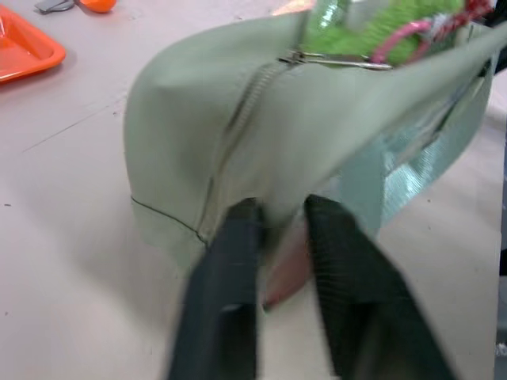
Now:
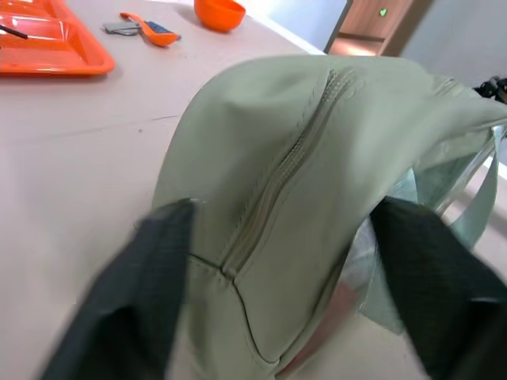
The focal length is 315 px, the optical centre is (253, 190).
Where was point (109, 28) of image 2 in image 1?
[43, 8]
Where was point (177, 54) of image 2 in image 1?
[122, 16]
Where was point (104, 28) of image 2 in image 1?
[38, 9]
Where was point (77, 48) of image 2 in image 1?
[20, 42]
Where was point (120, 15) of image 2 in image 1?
out of view
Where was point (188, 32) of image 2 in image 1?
out of view
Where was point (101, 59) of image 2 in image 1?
[51, 49]
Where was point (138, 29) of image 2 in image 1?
[73, 0]
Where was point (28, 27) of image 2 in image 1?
out of view
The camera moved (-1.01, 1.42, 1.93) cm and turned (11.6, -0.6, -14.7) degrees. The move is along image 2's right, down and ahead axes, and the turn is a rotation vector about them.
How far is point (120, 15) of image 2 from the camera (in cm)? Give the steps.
Match in image 1: out of view, so can't triangulate
Depth ≈ 51.8 cm
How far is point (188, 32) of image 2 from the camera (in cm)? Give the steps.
Match in image 1: out of view, so can't triangulate
Depth ≈ 59.3 cm
